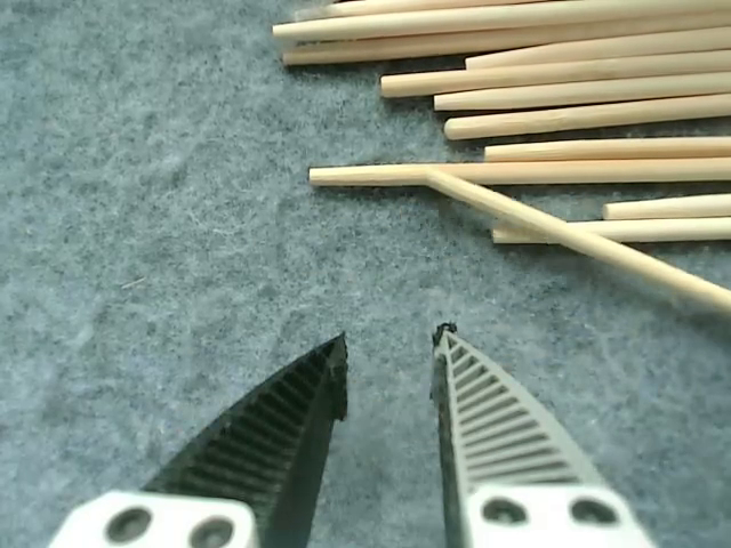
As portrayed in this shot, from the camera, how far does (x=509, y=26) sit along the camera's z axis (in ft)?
0.433

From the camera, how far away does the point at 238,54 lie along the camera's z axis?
0.472ft

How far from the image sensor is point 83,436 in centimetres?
13.7

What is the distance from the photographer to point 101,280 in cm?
14.1

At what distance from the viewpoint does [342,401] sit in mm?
126

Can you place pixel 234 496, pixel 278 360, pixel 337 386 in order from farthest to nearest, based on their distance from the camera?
1. pixel 278 360
2. pixel 337 386
3. pixel 234 496

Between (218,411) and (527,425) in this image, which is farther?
(218,411)

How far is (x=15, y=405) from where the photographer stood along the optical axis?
5.48 inches

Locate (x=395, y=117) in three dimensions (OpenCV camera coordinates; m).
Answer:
(0.008, -0.042, 0.139)

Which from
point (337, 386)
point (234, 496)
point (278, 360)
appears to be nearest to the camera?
point (234, 496)

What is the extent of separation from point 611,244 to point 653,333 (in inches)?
1.00

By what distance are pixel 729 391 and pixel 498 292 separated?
6.0cm

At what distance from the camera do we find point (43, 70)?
0.148m

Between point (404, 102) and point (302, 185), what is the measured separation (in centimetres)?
3.6

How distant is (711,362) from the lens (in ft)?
0.419

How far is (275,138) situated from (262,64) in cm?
2.2

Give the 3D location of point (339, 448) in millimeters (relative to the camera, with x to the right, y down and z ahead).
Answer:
(-6, 45, 131)

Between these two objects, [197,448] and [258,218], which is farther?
[258,218]

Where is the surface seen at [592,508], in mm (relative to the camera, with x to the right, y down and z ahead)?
(34, 35, 77)

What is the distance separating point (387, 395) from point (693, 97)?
0.354 ft

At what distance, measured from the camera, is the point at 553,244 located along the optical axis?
0.133 m

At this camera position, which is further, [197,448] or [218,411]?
[218,411]

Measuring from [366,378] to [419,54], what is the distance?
8.6cm
